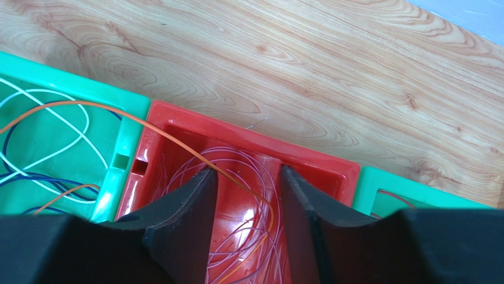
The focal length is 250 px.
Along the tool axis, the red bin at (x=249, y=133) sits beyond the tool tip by 0.7 centimeters.
